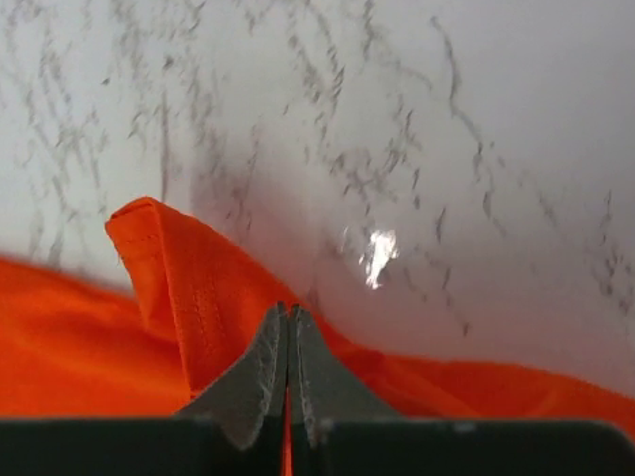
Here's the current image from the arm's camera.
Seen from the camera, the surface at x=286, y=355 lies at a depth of 10.7cm.
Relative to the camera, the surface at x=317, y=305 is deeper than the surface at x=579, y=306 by 3.9cm.
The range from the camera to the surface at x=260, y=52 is 19.2cm.
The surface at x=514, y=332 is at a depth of 16.2cm.
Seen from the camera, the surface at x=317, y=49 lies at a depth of 18.2cm.
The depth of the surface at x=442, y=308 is 17.1cm.
